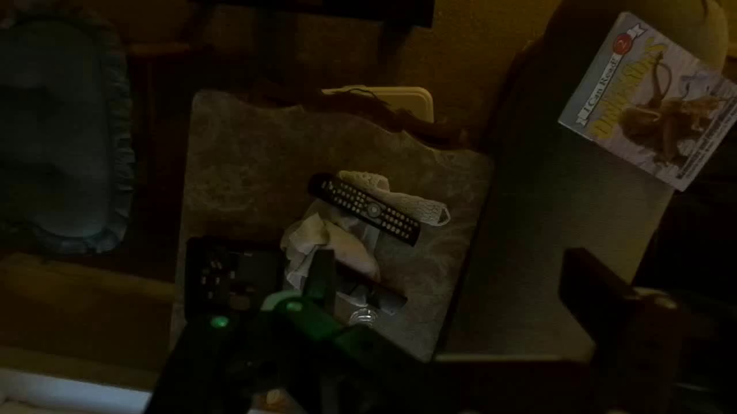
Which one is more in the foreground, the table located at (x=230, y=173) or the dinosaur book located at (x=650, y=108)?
the dinosaur book

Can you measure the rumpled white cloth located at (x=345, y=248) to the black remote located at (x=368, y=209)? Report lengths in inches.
3 in

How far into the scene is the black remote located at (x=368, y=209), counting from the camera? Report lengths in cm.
72 cm

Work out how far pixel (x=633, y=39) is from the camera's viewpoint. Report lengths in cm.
56 cm

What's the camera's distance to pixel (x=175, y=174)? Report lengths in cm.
130 cm

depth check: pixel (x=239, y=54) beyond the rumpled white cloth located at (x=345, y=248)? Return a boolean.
true

